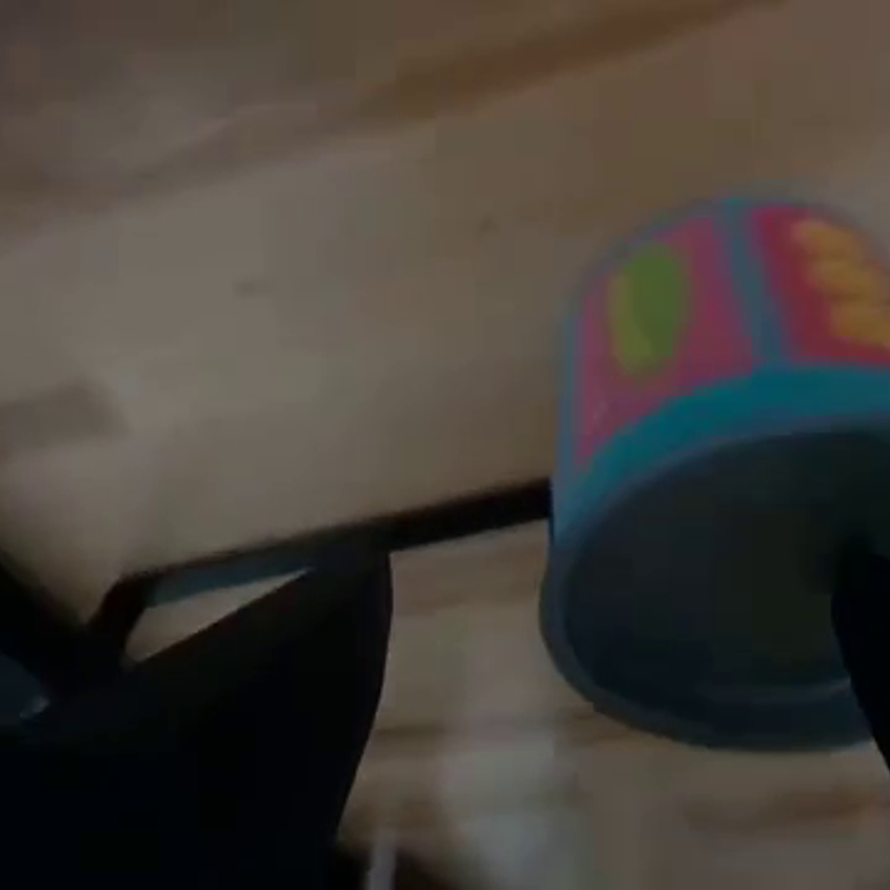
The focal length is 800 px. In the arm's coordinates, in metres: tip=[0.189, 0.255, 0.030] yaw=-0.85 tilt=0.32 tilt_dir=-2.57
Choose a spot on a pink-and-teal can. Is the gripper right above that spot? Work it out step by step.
Pink-and-teal can: at (789, 470)
Spot straight below the gripper: (633, 591)
Offset right in the picture ~ 0.018 m
Offset up in the picture ~ 0.022 m
Picture right, in the arm's axes = (cos(yaw), sin(yaw)) = (cos(-0.85), sin(-0.85)) = (0.660, -0.751)
Picture up, in the arm's axes = (-sin(yaw), cos(yaw)) = (0.751, 0.660)
Move = offset right * picture right + offset up * picture up = 0.018 * (0.660, -0.751) + 0.022 * (0.751, 0.660) = (0.028, 0.001) m
New position = tip + move = (0.189, 0.255) + (0.028, 0.001) = (0.217, 0.256) m
Distance to move = sqrt(0.028**2 + 0.001**2) = 0.028 m
Lined up (within 0.02 m)? 0.028 >= 0.02, so no
